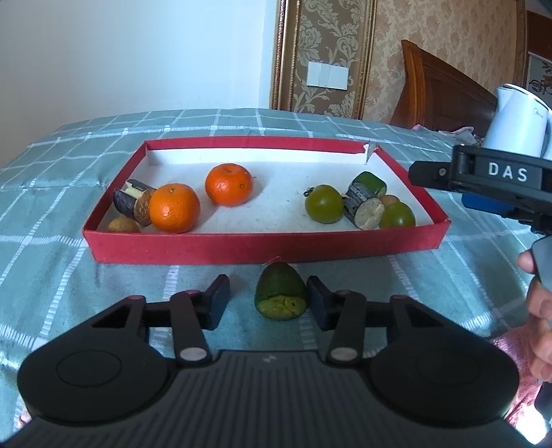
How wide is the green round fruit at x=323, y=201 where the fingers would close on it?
0.035 m
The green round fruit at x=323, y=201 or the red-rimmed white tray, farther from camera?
the red-rimmed white tray
